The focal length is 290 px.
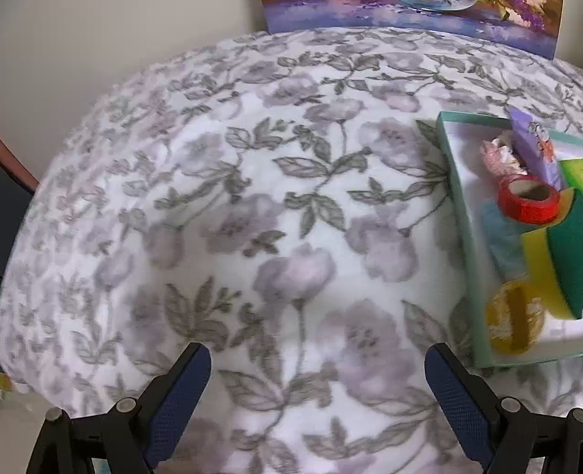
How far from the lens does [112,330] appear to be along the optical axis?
0.772 ft

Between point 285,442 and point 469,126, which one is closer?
point 285,442

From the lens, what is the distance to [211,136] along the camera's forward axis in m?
0.329

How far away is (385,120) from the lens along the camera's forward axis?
280mm

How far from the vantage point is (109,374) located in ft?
0.704

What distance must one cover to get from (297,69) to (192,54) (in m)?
0.313

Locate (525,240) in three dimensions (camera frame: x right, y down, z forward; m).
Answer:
(0.162, -0.003, 0.150)

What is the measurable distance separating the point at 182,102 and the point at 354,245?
0.367 m

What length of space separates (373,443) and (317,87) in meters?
0.382

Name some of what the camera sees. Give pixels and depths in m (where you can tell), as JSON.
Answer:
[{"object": "red tape roll", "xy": [527, 199]}, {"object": "teal-rimmed tray", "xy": [456, 190], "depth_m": 0.204}]

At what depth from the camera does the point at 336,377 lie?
177mm

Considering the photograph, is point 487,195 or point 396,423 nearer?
point 396,423

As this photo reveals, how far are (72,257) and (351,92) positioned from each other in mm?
420

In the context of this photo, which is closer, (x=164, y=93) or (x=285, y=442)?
(x=285, y=442)

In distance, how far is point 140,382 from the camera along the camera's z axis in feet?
0.673

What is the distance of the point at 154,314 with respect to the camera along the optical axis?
0.765ft

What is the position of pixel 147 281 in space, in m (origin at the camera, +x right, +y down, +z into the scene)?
(-0.142, 0.040, 0.251)

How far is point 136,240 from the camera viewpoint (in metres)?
0.279
